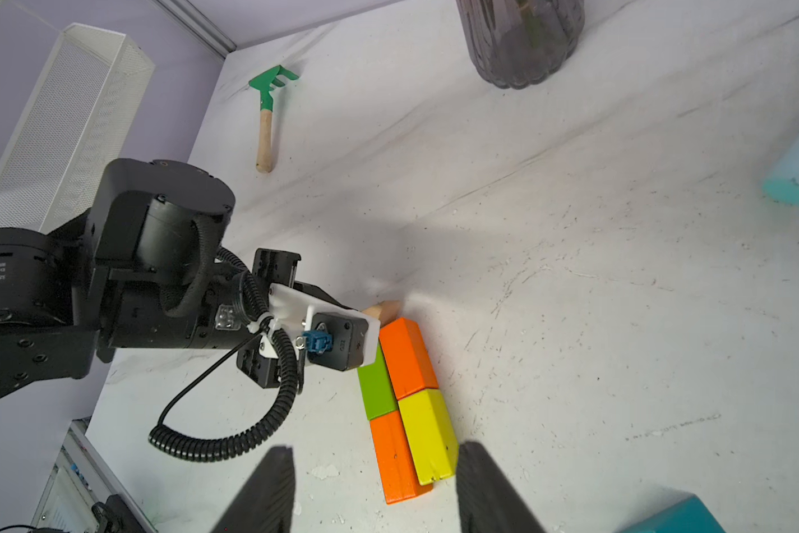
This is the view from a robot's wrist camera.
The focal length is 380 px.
The physical width of the yellow block at (424, 412) comes out to 4 centimetres.
As far as I can tell, the green block at (379, 398) is 33 centimetres from the camera.
